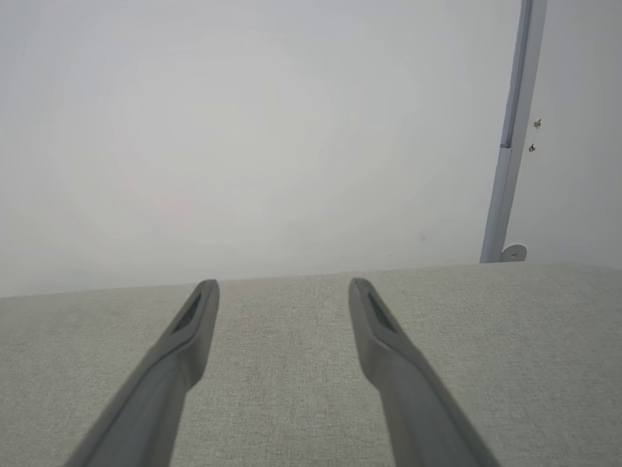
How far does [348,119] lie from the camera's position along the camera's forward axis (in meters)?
0.449

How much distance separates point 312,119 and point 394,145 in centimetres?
12.3

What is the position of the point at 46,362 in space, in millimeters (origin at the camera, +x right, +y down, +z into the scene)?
(-296, 146, 322)

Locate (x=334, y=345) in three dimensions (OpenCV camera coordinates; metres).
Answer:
(0.020, 0.103, 0.297)

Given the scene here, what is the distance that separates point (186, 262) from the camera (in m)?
0.547

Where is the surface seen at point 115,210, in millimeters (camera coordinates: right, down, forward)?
(-327, -38, 501)

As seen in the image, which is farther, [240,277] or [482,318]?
[240,277]

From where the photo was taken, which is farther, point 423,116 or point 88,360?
point 423,116

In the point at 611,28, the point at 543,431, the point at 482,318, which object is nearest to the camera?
the point at 543,431

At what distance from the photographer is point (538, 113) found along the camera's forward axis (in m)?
0.483

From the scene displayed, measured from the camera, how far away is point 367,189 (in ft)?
1.624

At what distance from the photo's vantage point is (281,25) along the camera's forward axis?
0.395 m

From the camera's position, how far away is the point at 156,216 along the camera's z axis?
1.664 ft

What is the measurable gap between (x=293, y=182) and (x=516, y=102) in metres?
0.334

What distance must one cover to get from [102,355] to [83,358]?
0.022 meters

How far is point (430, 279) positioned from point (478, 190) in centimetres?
21.4

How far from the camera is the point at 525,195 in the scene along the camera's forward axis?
538 millimetres

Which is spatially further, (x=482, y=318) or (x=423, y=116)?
(x=423, y=116)

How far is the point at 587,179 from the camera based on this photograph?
20.96 inches

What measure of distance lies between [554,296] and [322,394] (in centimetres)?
25.2

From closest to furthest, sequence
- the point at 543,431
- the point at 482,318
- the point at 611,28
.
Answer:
1. the point at 543,431
2. the point at 482,318
3. the point at 611,28

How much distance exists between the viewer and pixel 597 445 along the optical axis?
0.210 m

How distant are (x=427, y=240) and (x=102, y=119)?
0.533 m
